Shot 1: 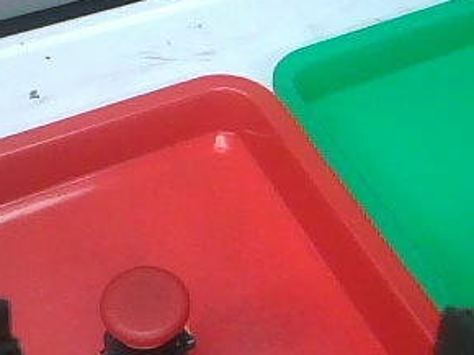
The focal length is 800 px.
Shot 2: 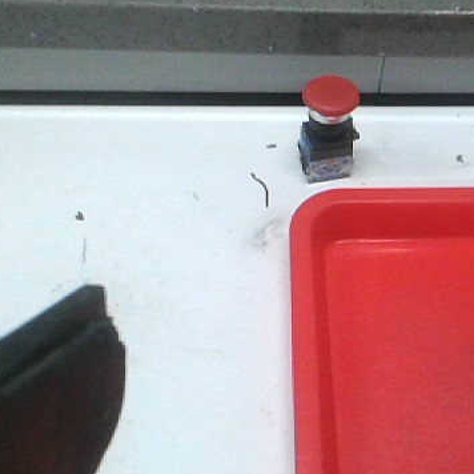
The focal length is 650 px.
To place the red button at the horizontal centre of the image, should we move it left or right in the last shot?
Left.
